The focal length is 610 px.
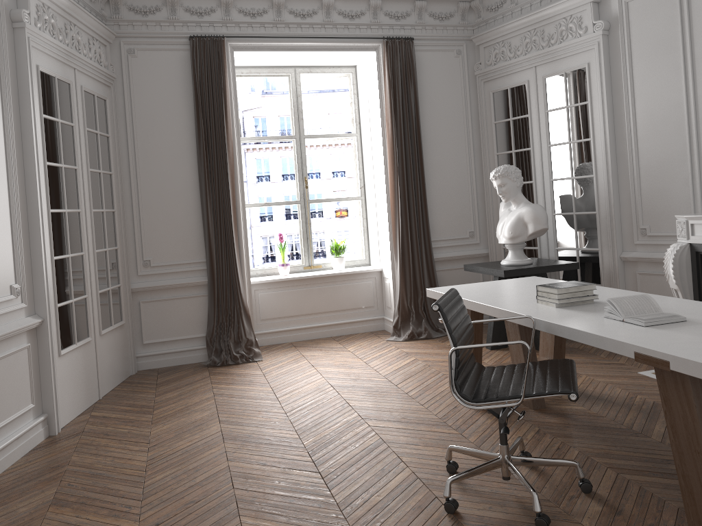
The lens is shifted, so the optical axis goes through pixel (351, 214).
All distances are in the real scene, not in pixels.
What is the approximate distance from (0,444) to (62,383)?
74 cm

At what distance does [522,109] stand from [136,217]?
392 centimetres

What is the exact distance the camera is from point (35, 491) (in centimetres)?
319

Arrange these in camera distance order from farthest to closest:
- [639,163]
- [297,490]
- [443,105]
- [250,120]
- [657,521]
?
[250,120] > [443,105] > [639,163] > [297,490] > [657,521]

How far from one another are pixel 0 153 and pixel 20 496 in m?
2.00

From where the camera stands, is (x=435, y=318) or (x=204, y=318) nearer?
(x=204, y=318)

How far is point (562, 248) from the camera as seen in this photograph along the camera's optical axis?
5796 mm

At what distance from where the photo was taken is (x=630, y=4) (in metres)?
5.12

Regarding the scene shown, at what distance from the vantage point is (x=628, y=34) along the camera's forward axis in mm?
5142

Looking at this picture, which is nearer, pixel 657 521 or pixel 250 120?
pixel 657 521

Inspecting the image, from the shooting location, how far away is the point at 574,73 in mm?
5573

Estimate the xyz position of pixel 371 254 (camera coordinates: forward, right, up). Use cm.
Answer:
(698, 24, -47)

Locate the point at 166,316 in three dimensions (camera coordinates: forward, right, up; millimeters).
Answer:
(5766, -1751, -980)

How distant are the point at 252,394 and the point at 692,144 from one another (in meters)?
3.94

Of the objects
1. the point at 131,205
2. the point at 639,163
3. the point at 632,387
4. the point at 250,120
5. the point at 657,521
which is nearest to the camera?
the point at 657,521

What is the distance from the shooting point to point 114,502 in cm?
300

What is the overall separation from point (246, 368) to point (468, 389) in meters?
3.18

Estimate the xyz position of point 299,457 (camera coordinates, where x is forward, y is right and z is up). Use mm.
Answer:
(3377, -288, -1361)

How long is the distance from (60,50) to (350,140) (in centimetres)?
577

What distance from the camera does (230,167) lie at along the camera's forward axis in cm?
584

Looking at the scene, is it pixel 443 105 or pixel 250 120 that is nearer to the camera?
pixel 443 105

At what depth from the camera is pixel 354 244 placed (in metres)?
9.87

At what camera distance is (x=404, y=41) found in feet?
20.9
